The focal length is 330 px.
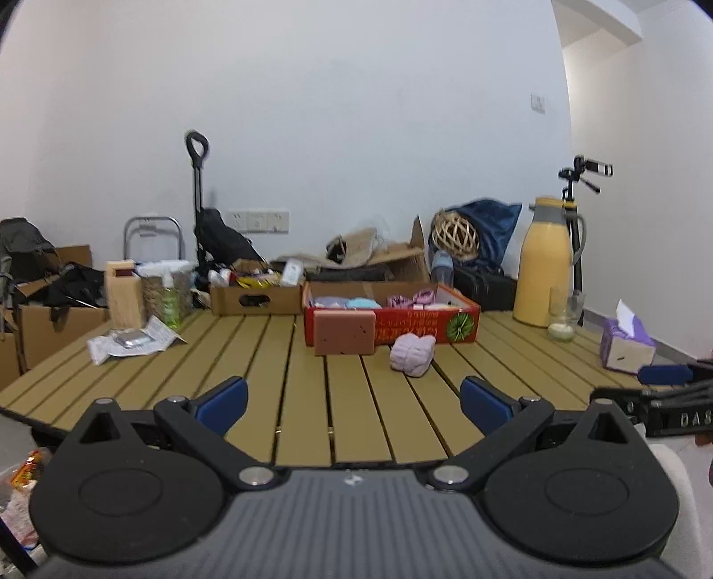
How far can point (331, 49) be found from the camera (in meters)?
1.106

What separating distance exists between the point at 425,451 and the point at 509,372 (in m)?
0.248

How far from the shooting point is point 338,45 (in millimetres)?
1103

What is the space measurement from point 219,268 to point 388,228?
0.651m

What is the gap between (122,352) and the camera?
47.1 centimetres

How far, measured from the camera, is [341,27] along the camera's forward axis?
1.080 metres

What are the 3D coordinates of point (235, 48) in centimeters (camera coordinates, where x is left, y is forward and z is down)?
(50.6, 105.0, -105.6)

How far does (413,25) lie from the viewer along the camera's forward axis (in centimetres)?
110.3

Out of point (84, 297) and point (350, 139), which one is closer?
point (84, 297)

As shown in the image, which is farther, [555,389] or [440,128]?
[440,128]

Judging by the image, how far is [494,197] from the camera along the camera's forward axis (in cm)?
133.1

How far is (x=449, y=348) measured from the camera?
574mm

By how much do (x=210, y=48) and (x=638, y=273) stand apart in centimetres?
278.8

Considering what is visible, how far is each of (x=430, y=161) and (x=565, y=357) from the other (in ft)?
3.299

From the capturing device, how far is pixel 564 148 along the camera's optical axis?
51.51 inches

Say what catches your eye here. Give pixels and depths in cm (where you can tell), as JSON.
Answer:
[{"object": "folded lilac towel", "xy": [413, 354], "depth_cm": 47.0}, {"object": "pink-brown sponge block", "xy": [344, 332], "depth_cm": 52.8}, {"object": "wooden block", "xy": [124, 294], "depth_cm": 56.0}, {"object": "red cardboard box", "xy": [428, 325], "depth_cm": 57.5}, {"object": "green bottle", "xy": [170, 303], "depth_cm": 61.5}, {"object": "slatted wooden table", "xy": [250, 379]}]

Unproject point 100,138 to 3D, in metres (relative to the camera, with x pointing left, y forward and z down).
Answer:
(1.152, 1.046, -0.722)

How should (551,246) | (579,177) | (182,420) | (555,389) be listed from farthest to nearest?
1. (579,177)
2. (551,246)
3. (555,389)
4. (182,420)
